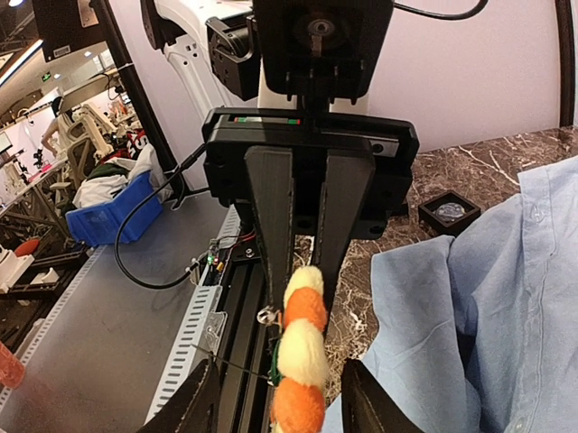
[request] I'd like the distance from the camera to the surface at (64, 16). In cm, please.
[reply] Around 53.8 cm
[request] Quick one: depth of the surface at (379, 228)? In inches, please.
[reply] Around 6.5 in
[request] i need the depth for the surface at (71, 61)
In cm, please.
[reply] Around 376.3 cm
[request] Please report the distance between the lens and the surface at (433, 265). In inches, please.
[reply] Around 9.1 in
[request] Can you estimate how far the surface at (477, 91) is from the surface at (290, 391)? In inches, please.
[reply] Around 27.7 in
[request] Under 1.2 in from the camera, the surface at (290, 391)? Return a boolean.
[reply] False
